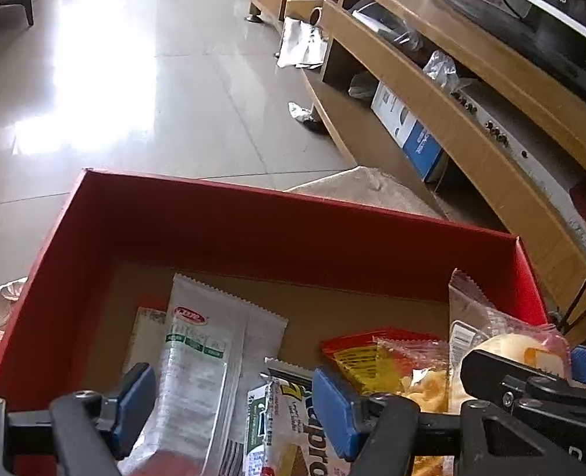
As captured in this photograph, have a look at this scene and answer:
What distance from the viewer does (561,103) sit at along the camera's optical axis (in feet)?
1.305

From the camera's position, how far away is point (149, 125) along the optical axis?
0.856 m

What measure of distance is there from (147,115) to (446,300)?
31.14 inches

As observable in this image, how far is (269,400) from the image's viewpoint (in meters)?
0.185

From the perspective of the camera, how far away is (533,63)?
0.499 m

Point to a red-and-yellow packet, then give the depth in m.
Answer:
(382, 358), 0.208 m

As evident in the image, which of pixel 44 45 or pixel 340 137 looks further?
pixel 44 45

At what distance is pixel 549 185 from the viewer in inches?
15.71

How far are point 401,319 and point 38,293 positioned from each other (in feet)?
0.721

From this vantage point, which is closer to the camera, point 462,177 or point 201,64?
point 462,177

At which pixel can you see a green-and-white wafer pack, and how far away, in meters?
(289, 443), 0.178 meters

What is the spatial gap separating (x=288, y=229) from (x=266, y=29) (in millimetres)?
1380

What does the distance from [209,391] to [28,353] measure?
0.285 ft

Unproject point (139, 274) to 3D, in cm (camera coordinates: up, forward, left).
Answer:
(-2.3, 25.9, 9.6)

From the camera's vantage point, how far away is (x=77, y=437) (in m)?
0.073

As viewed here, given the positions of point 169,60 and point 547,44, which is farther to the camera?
point 169,60

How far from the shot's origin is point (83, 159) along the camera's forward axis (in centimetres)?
74.4

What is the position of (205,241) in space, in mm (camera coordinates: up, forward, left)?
(-2, 257, 52)

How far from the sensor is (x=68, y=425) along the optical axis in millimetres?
77

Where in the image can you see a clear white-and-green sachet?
(193, 382)
